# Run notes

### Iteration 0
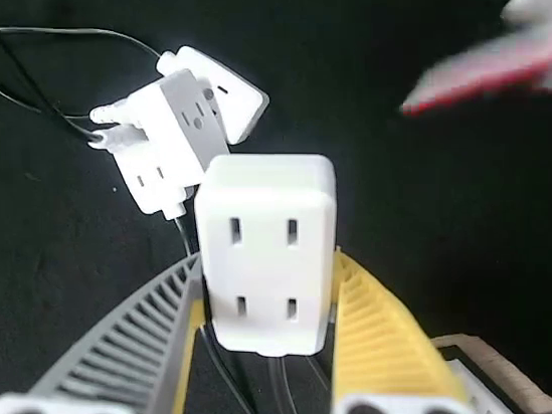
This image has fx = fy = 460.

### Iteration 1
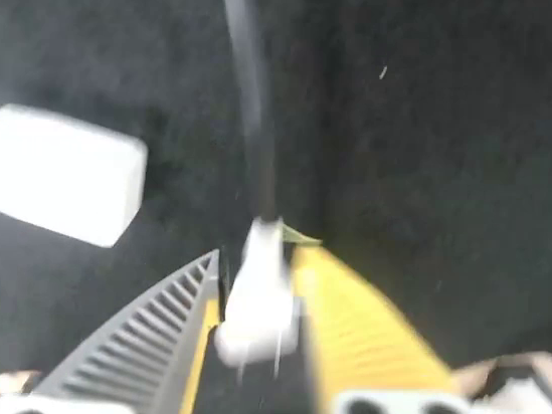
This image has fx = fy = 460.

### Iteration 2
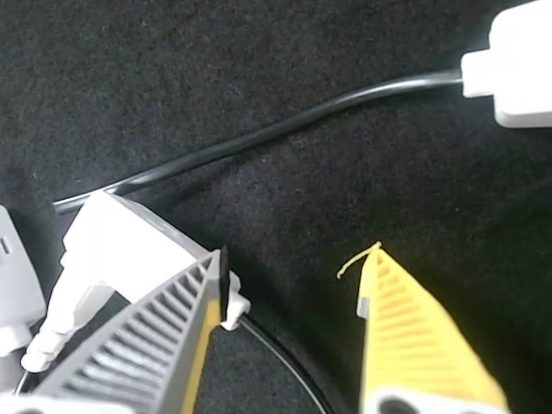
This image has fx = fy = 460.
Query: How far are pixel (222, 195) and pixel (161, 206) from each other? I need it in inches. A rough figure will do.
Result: 1
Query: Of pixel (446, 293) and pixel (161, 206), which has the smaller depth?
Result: pixel (446, 293)
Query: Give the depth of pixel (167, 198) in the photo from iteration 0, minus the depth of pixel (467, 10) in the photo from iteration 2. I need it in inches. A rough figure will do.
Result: 4
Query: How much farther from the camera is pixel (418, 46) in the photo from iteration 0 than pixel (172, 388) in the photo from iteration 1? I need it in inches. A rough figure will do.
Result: 6
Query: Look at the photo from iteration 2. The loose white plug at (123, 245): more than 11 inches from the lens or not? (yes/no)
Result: no
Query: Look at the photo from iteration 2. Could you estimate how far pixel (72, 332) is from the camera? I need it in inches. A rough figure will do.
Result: 6
